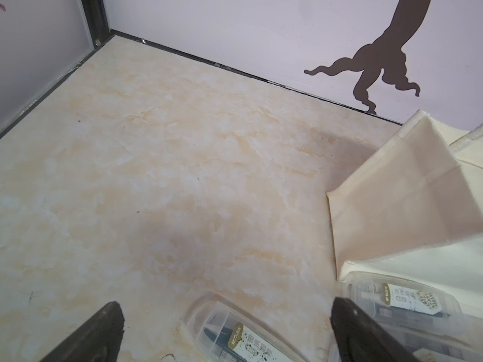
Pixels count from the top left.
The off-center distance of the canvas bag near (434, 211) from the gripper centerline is 17.8 cm to the right.
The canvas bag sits 18.8 cm from the camera.
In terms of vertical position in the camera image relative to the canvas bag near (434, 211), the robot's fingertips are further down.
